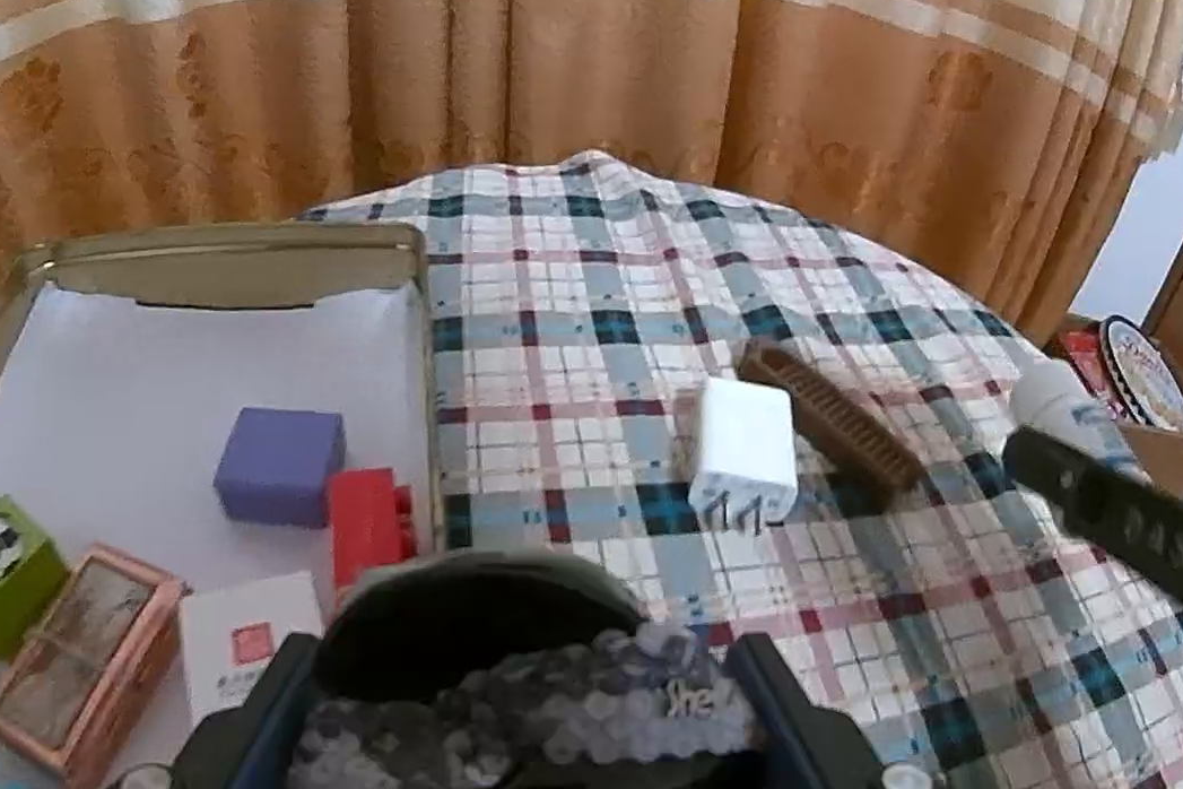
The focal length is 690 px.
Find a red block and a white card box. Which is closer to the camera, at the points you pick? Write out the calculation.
Red block: at (371, 521), depth ≈ 19.0 cm
White card box: at (248, 650), depth ≈ 16.5 cm
Depths: 16.5 < 19.0
Answer: white card box
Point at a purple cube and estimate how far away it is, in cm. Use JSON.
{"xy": [280, 450], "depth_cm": 22.3}
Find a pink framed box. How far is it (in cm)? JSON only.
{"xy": [83, 672], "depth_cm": 15.9}
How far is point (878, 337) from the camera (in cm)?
33.1
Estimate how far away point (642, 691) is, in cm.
8.8
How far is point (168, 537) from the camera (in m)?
0.21
